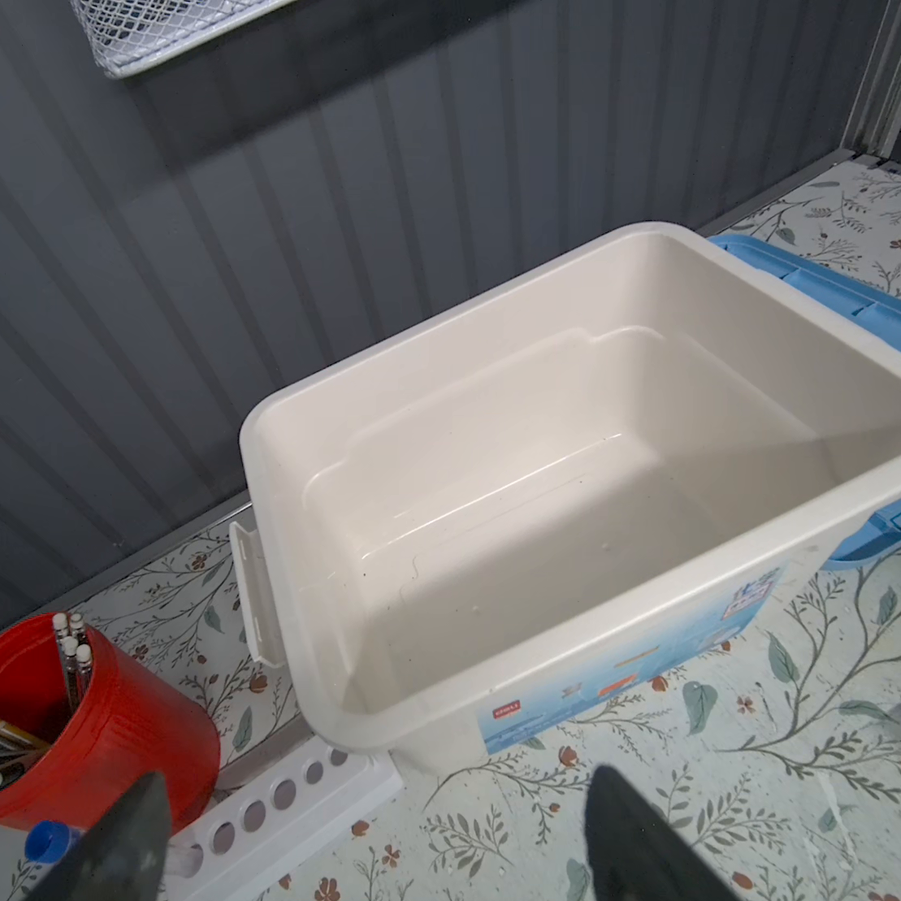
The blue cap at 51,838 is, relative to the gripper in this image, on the left.
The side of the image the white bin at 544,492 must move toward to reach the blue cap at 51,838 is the left.
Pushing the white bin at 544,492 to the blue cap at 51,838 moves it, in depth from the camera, closer
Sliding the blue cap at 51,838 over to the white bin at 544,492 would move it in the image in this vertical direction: up.
